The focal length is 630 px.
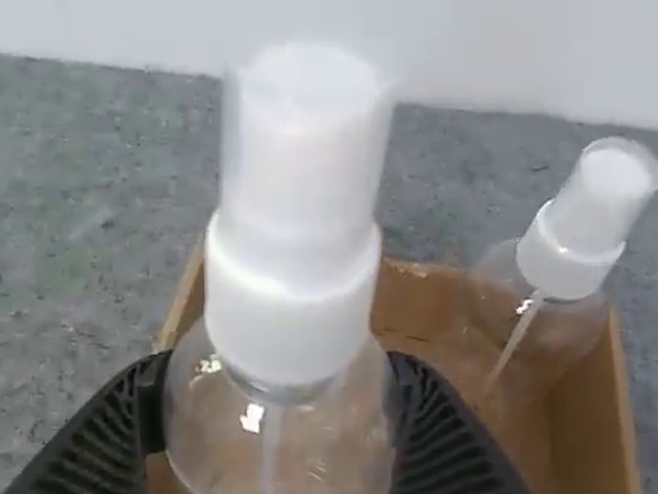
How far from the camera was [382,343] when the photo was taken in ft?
0.988

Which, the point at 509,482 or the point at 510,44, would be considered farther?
the point at 510,44

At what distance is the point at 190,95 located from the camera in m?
0.398

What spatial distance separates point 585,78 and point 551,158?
0.174 ft

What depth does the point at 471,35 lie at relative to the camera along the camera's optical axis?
0.376 metres

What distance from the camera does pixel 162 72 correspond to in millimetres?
408

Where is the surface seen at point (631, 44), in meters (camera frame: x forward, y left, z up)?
(0.371, -0.173, 0.116)

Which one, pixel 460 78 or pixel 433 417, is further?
pixel 460 78

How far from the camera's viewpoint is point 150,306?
0.304m

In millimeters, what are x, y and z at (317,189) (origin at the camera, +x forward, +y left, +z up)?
(76, 1, 7)

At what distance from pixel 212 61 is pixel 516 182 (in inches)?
7.99

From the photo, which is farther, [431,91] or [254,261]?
[431,91]

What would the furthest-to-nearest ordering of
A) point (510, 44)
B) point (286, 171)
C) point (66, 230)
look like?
point (510, 44) → point (66, 230) → point (286, 171)

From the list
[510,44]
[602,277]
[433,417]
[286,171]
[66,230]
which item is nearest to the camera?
[286,171]

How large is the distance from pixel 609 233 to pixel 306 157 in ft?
0.448

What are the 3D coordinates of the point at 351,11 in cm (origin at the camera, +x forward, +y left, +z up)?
(36.9, -1.3, 13.6)

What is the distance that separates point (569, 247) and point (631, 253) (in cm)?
18.4

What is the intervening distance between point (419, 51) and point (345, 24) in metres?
0.048

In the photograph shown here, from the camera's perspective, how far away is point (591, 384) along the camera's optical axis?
10.50 inches

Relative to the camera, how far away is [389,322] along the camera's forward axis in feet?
0.979

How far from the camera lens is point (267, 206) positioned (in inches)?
3.10

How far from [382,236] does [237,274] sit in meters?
0.261

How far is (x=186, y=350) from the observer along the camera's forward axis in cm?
11.6
